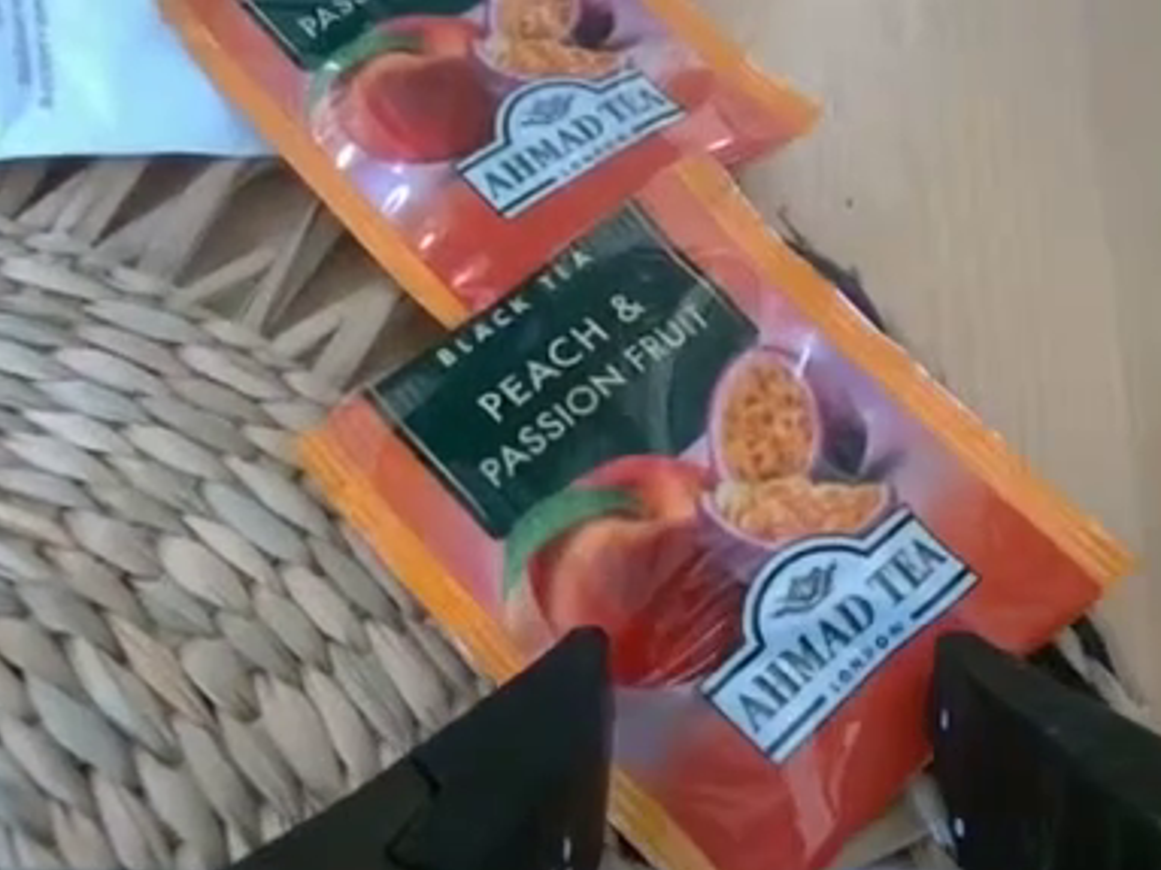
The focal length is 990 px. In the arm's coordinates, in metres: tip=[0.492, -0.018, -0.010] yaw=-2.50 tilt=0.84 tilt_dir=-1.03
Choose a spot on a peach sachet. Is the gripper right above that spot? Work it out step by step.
Peach sachet: pixel (713, 538)
Going straight down, the gripper lands at: (761, 705)
Offset right in the image: about -0.005 m
Offset up in the image: about 0.018 m
Image right, in the arm's axes = (cos(yaw), sin(yaw)) = (cos(-2.50), sin(-2.50)) = (-0.801, -0.598)
Image up, in the arm's axes = (-sin(yaw), cos(yaw)) = (0.598, -0.801)
Move = offset right * image right + offset up * image up = -0.005 * (-0.801, -0.598) + 0.018 * (0.598, -0.801) = (0.015, -0.011) m
Goal = tip + move = (0.492, -0.018) + (0.015, -0.011) = (0.507, -0.029) m
Length of the move = sqrt(0.015^2 + (-0.011)^2) = 0.019 m
Lined up (within 0.02 m)? 0.019 < 0.02, so yes
